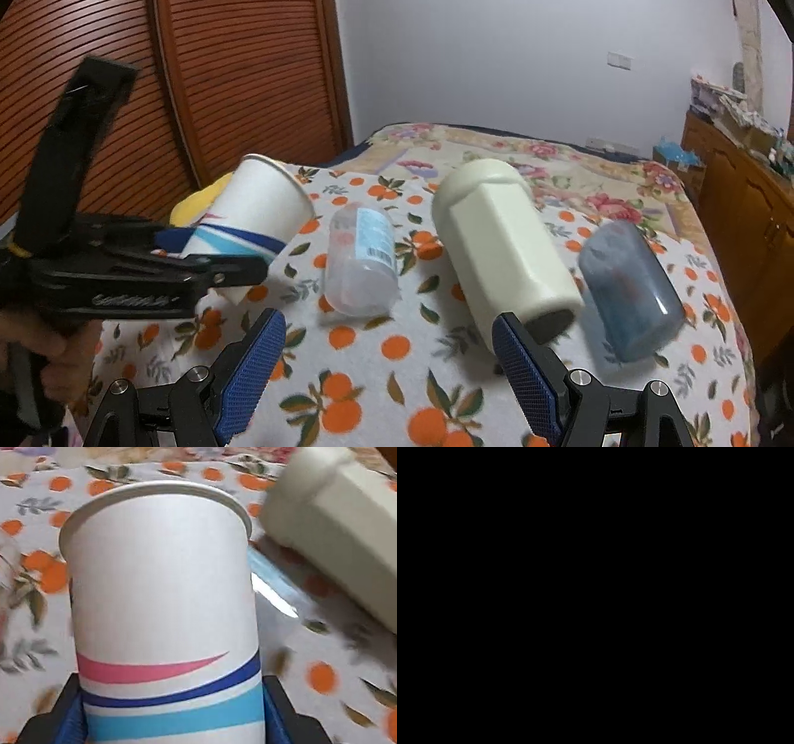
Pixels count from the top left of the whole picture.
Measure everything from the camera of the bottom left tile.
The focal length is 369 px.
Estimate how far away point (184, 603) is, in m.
0.092
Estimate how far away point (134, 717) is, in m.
0.085
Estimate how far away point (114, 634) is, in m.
0.092
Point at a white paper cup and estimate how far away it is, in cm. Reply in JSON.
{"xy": [163, 634], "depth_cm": 8.9}
